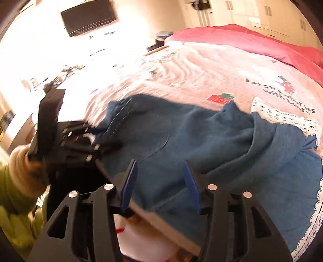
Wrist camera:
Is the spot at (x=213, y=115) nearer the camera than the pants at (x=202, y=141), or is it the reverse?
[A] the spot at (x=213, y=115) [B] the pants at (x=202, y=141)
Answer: [B] the pants at (x=202, y=141)
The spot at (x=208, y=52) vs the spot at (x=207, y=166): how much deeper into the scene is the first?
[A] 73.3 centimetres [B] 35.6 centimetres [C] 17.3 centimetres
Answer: [B] 35.6 centimetres
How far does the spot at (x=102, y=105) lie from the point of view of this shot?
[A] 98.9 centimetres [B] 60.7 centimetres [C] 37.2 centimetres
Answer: [C] 37.2 centimetres
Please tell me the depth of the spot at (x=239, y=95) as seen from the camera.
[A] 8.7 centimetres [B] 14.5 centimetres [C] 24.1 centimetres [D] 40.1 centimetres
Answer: [C] 24.1 centimetres
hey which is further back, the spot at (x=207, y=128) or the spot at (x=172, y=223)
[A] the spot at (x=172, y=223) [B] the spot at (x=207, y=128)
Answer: [B] the spot at (x=207, y=128)
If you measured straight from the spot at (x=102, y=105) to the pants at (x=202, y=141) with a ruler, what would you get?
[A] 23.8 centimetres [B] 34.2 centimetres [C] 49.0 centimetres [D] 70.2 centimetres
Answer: [B] 34.2 centimetres
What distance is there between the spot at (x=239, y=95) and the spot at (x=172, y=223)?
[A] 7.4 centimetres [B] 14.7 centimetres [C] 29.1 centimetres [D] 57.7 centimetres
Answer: [C] 29.1 centimetres
